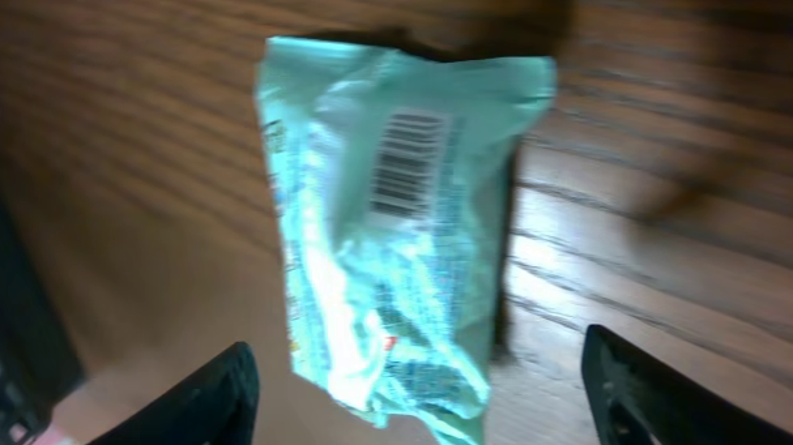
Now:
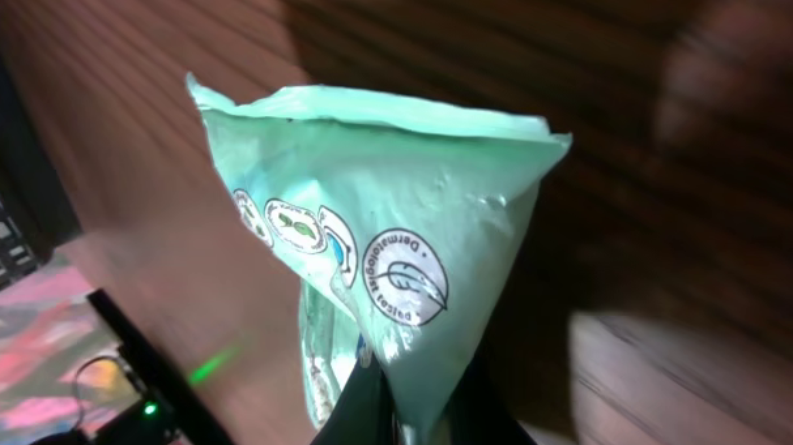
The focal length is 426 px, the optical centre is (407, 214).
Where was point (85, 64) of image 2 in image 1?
[163, 192]
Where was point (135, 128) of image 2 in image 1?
[235, 251]
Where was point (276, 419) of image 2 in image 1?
out of view
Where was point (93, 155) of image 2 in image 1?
[144, 290]
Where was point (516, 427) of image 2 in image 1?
on the gripper
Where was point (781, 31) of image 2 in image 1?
out of view
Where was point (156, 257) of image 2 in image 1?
hidden
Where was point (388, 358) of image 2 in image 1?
moved
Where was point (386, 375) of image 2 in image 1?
on the gripper
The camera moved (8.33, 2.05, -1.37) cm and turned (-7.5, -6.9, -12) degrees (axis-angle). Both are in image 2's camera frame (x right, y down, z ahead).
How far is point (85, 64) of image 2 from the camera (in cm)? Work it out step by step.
Match in image 1: (163, 192)
Lens distortion: small
Corrected for the turn = (163, 192) rotated by (7.5, 6.9, 12) degrees = (237, 95)
Shift in x = 237 - 85 = 152 px
Pixels from centre = 237 - 407 = -170 px
Depth = (focal length * move right - pixels from centre * move ahead) / shift = (426 * 8.33 - (-170) * (-1.37)) / 152 = (3548.58 - 232.9) / 152 = 3315.68 / 152 = 21.8 cm
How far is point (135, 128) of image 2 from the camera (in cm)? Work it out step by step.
Match in image 1: (235, 251)
Lens distortion: small
Corrected for the turn = (235, 251) rotated by (7.5, 6.9, 12) degrees = (294, 165)
Shift in x = 294 - 135 = 159 px
Pixels from centre = 294 - 407 = -113 px
Depth = (focal length * move right - pixels from centre * move ahead) / shift = (426 * 8.33 - (-113) * (-1.37)) / 159 = (3548.58 - 154.81) / 159 = 3393.77 / 159 = 21.3 cm
